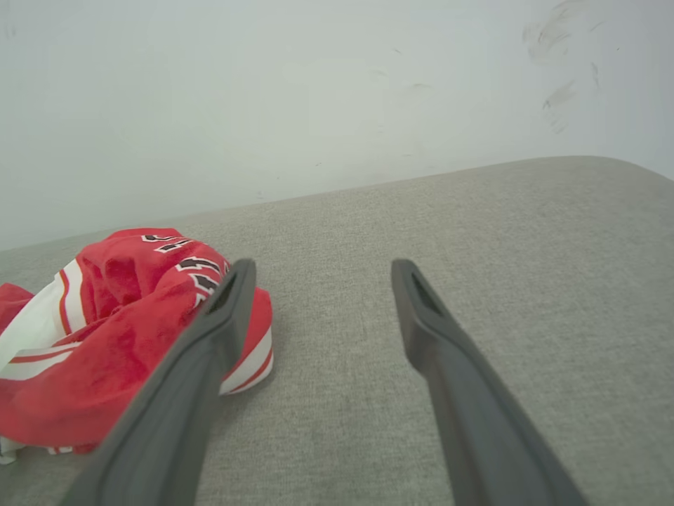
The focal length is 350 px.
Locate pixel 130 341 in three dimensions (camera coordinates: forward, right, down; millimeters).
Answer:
(142, -89, 38)

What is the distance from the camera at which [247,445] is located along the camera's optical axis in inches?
6.44

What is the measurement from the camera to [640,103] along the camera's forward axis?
51.5 centimetres

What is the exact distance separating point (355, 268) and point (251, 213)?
178mm

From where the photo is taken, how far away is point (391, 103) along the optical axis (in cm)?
50.7

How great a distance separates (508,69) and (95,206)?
0.696m

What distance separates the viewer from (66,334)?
0.193m

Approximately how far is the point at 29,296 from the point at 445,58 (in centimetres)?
54.3

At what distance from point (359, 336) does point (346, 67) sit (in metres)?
0.412

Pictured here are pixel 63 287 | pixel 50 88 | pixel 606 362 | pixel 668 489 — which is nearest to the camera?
pixel 668 489

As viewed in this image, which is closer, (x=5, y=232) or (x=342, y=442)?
(x=342, y=442)

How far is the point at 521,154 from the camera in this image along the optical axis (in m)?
0.556

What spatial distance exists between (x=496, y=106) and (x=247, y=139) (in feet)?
1.248

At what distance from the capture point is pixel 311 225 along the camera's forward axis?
0.330 meters

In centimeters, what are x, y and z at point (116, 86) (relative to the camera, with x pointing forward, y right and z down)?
(47.3, -32.2, -24.4)

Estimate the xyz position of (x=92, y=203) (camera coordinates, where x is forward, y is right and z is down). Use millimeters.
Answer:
(569, -428, -87)

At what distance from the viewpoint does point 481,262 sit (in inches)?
9.86

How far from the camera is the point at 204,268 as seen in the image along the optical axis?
0.173 m

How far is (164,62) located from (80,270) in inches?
14.93

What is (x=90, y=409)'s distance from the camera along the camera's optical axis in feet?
0.430

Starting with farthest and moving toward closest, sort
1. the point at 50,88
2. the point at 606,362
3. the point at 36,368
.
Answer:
the point at 50,88, the point at 606,362, the point at 36,368

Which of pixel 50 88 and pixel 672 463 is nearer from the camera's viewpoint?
pixel 672 463
